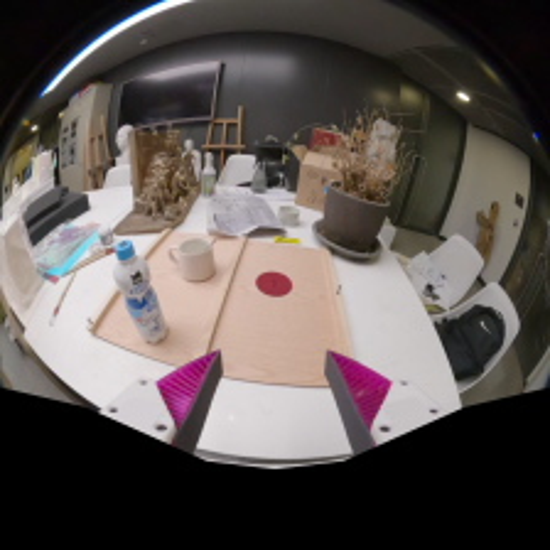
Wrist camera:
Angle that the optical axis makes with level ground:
38°
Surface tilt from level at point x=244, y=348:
0°
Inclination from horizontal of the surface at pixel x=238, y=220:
7°
